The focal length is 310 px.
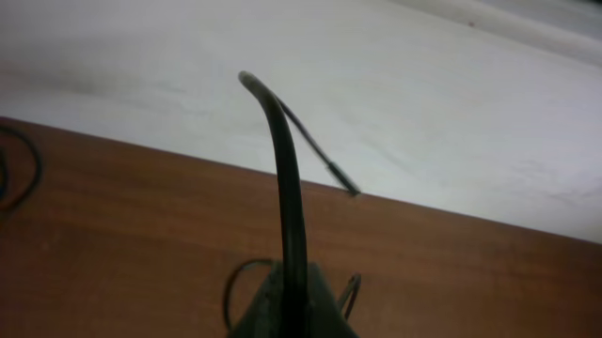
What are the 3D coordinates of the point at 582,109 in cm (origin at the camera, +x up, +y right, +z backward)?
(7.0, 32.5, -34.9)

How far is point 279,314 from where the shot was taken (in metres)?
0.063

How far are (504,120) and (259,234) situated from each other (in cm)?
38.7

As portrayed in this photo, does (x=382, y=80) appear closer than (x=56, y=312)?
Yes

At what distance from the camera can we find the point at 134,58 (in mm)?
360

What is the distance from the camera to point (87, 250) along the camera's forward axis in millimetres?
436

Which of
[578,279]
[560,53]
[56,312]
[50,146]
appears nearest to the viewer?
[560,53]

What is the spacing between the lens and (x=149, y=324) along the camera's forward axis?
1.354 ft

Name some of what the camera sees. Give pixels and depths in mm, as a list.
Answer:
- pale wall [451,84]: 340 mm

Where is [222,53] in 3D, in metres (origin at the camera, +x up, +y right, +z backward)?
(0.130, -0.088, -0.339)

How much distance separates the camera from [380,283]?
51.6 cm

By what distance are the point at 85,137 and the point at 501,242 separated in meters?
0.805

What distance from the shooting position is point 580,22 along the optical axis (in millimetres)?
286

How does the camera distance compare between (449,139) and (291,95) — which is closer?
(291,95)

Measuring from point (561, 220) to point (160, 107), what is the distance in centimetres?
76.8

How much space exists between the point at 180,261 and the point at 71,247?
152 mm

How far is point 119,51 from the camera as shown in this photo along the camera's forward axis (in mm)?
352

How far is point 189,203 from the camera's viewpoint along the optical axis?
503mm
